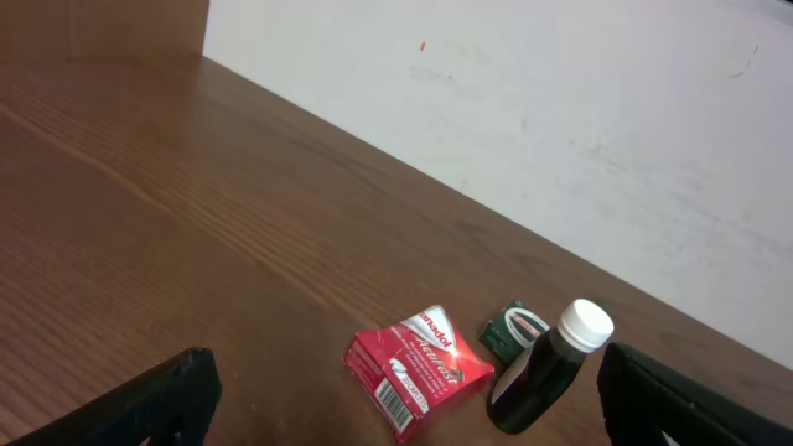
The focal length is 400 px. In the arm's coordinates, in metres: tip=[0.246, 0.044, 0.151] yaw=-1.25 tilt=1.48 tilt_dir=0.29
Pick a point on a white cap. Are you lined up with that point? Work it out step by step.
White cap: at (585, 326)
Where the gripper would land if it went straight down: below the image
Error right in the image ≈ 0.154 m
Error up in the image ≈ 0.121 m
Image right, in the arm's axes = (cos(yaw), sin(yaw)) = (cos(-1.25), sin(-1.25)) = (0.315, -0.949)
Image up, in the arm's axes = (-sin(yaw), cos(yaw)) = (0.949, 0.315)
Move = error right * image right + error up * image up = 0.154 * (0.315, -0.949) + 0.121 * (0.949, 0.315) = (0.163, -0.108) m
Goal = tip + move = (0.246, 0.044) + (0.163, -0.108) = (0.409, -0.064) m
Length of the move = sqrt(0.163^2 + (-0.108)^2) = 0.196 m
Lined up (within 0.02 m)? 0.196 >= 0.02, so no
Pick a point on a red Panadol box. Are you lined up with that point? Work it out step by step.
Red Panadol box: at (411, 359)
Where the gripper would land if it went straight down: below the image
Error right in the image ≈ 0.064 m
Error up in the image ≈ 0.120 m
Image right, in the arm's axes = (cos(yaw), sin(yaw)) = (cos(-1.25), sin(-1.25)) = (0.315, -0.949)
Image up, in the arm's axes = (-sin(yaw), cos(yaw)) = (0.949, 0.315)
Move = error right * image right + error up * image up = 0.064 * (0.315, -0.949) + 0.120 * (0.949, 0.315) = (0.134, -0.023) m
Goal = tip + move = (0.246, 0.044) + (0.134, -0.023) = (0.380, 0.021) m
Length of the move = sqrt(0.134^2 + (-0.023)^2) = 0.136 m
Lined up (within 0.02 m)? 0.136 >= 0.02, so no
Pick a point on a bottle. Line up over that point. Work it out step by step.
Bottle: at (538, 377)
Where the gripper would land if it went straight down: below the image
Error right in the image ≈ 0.148 m
Error up in the image ≈ 0.115 m
Image right, in the arm's axes = (cos(yaw), sin(yaw)) = (cos(-1.25), sin(-1.25)) = (0.315, -0.949)
Image up, in the arm's axes = (-sin(yaw), cos(yaw)) = (0.949, 0.315)
Move = error right * image right + error up * image up = 0.148 * (0.315, -0.949) + 0.115 * (0.949, 0.315) = (0.156, -0.104) m
Goal = tip + move = (0.246, 0.044) + (0.156, -0.104) = (0.402, -0.060) m
Length of the move = sqrt(0.156^2 + (-0.104)^2) = 0.187 m
Lined up before moving (within 0.02 m)? 0.187 >= 0.02, so no
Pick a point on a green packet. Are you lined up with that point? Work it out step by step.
Green packet: at (516, 327)
Where the gripper would land if it went straight down: below the image
Error right in the image ≈ 0.172 m
Error up in the image ≈ 0.196 m
Image right, in the arm's axes = (cos(yaw), sin(yaw)) = (cos(-1.25), sin(-1.25)) = (0.315, -0.949)
Image up, in the arm's axes = (-sin(yaw), cos(yaw)) = (0.949, 0.315)
Move = error right * image right + error up * image up = 0.172 * (0.315, -0.949) + 0.196 * (0.949, 0.315) = (0.240, -0.101) m
Goal = tip + move = (0.246, 0.044) + (0.240, -0.101) = (0.486, -0.057) m
Length of the move = sqrt(0.240^2 + (-0.101)^2) = 0.260 m
Lined up (within 0.02 m)? 0.260 >= 0.02, so no
